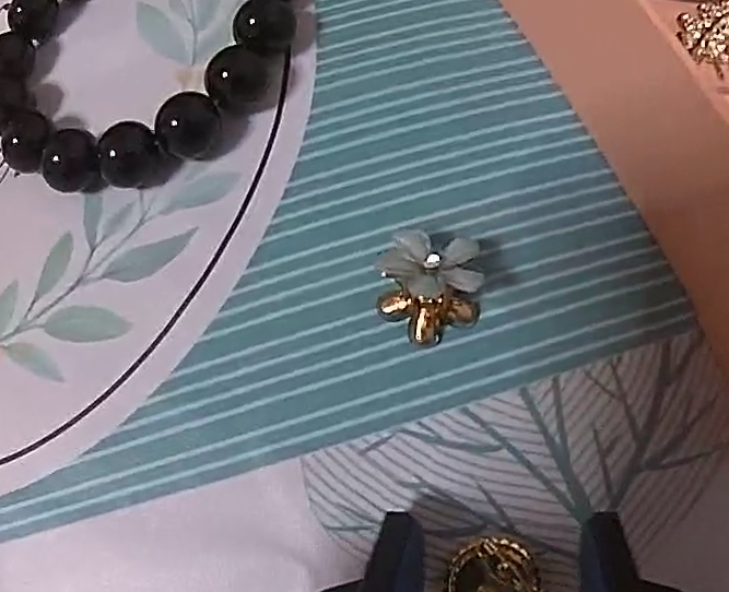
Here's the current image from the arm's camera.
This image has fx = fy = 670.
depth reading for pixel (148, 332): 144 mm
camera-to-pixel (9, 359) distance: 146 mm
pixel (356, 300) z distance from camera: 142 mm
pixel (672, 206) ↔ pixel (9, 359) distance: 153 mm
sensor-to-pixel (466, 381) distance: 135 mm
